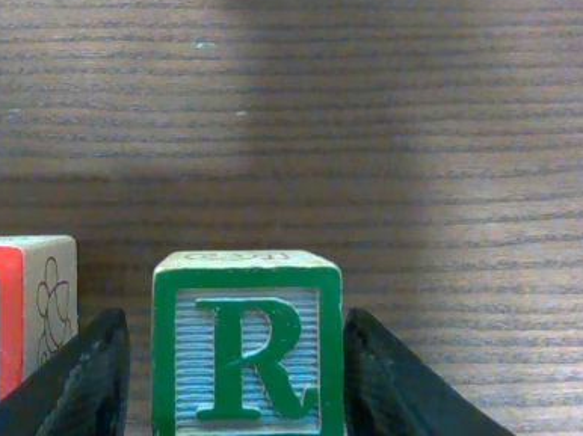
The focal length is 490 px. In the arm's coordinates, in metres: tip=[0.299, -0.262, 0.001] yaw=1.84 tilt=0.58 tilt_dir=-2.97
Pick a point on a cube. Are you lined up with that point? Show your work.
Cube: pixel (248, 343)
Spot straight below the gripper: (225, 338)
Offset right in the image ~ 0.003 m
Offset up in the image ~ 0.004 m
Image right, in the arm's axes = (cos(yaw), sin(yaw)) = (cos(1.84), sin(1.84)) = (-0.266, 0.964)
Image up, in the arm's axes = (-sin(yaw), cos(yaw)) = (-0.964, -0.266)
Move = offset right * image right + offset up * image up = 0.003 * (-0.266, 0.964) + 0.004 * (-0.964, -0.266) = (-0.005, 0.002) m
New position = tip + move = (0.299, -0.262) + (-0.005, 0.002) = (0.294, -0.260) m
Distance to move = sqrt((-0.005)**2 + 0.002**2) = 0.005 m
Lined up (within 0.02 m)? 0.005 < 0.02, so yes
